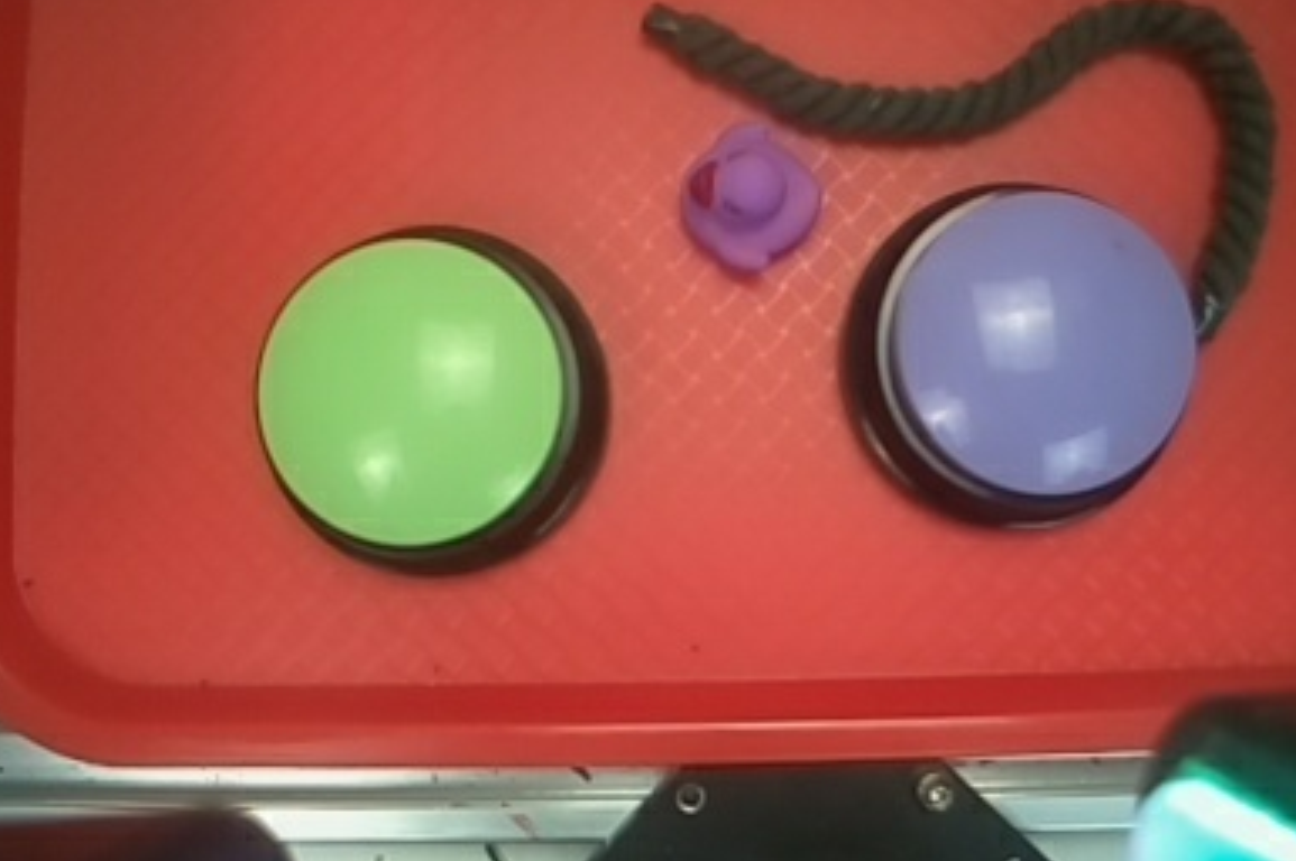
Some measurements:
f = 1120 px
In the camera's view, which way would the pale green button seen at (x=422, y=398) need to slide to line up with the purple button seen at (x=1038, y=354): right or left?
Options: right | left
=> right
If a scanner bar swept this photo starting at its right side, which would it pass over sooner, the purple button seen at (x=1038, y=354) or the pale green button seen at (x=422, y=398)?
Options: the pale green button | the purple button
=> the purple button
